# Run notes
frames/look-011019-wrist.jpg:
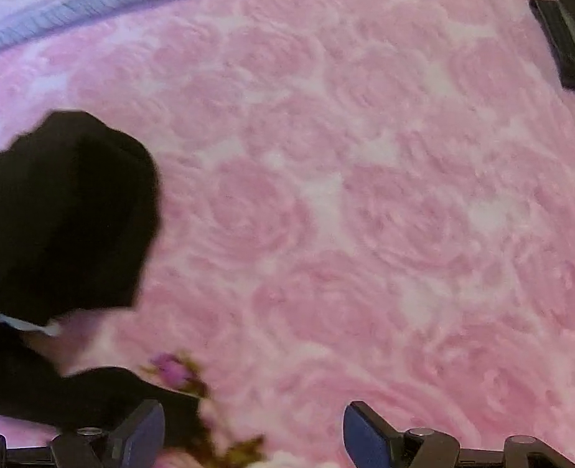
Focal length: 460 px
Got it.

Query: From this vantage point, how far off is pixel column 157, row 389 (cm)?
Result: roughly 35.9 centimeters
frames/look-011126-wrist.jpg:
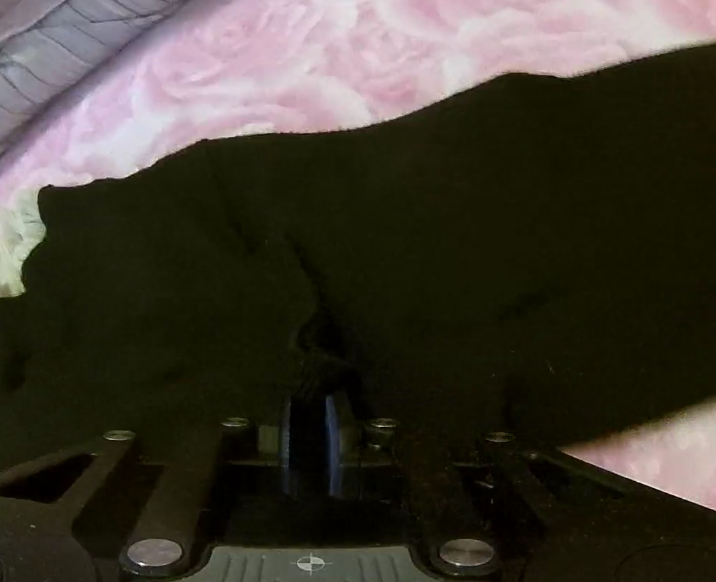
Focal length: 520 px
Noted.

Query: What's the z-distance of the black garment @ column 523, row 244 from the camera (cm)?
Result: roughly 14.7 centimeters
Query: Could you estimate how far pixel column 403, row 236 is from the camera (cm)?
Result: roughly 16.3 centimeters
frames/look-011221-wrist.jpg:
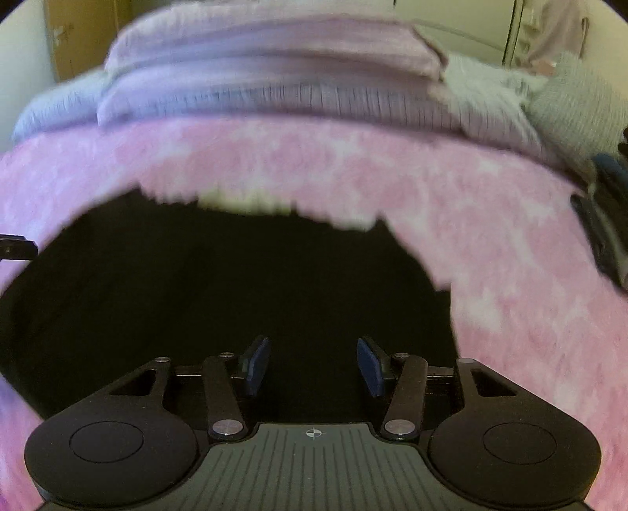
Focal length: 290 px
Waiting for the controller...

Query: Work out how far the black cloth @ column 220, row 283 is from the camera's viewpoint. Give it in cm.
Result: roughly 22.4 centimeters
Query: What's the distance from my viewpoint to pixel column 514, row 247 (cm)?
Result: roughly 29.5 centimeters
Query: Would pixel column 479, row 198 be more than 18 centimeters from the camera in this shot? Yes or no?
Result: yes
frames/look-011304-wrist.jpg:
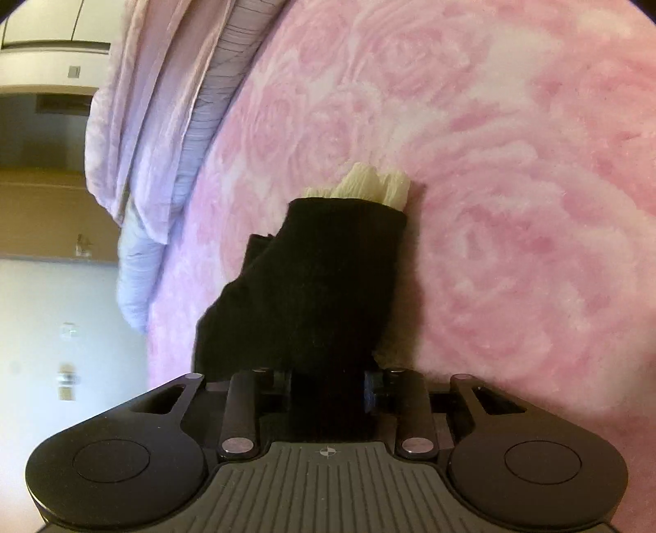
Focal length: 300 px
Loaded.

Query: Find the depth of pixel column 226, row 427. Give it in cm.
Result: roughly 6.1 centimeters
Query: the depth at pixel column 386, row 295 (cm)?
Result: roughly 12.6 centimeters
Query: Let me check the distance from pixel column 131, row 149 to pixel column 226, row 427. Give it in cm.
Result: roughly 50.0 centimeters
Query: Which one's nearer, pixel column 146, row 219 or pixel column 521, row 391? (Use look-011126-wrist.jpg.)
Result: pixel column 521, row 391
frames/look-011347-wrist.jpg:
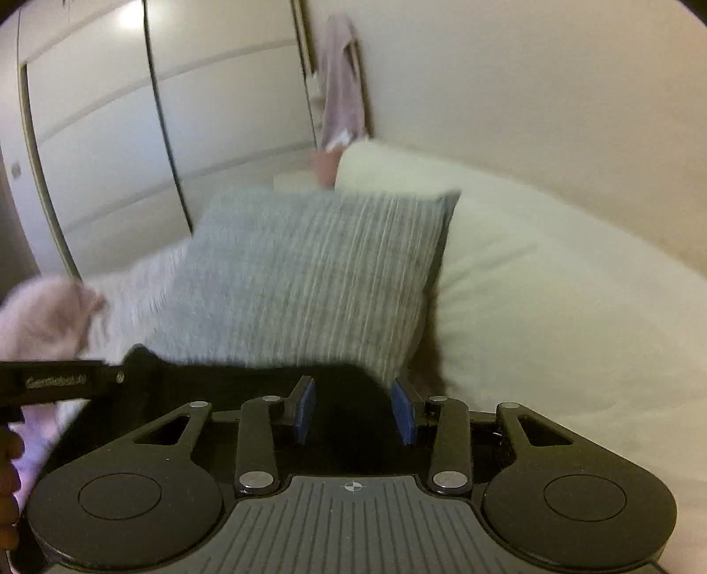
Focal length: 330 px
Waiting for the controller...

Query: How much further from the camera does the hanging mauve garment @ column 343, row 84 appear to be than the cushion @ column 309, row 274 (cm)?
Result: roughly 61.3 centimeters
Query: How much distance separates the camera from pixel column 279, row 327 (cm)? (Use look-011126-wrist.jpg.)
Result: roughly 16.8 centimeters
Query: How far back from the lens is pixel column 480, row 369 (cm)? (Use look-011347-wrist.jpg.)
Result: roughly 32.7 centimeters
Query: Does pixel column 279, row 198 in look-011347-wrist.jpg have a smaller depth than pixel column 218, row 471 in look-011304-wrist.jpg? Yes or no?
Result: no
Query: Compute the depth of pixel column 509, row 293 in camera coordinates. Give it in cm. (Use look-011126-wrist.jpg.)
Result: roughly 14.3 centimeters
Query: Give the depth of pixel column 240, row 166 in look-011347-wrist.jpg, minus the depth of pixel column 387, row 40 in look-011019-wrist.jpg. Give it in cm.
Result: 96.0 centimeters
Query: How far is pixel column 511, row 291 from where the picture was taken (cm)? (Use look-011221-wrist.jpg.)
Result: roughly 24.8 centimeters
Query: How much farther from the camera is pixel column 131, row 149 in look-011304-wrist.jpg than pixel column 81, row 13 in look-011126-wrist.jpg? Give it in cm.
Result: 7.4 centimeters
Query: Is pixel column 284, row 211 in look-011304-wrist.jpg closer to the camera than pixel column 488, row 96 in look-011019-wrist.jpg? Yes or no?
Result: yes
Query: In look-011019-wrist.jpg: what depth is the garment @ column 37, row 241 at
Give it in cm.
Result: roughly 36.0 centimeters
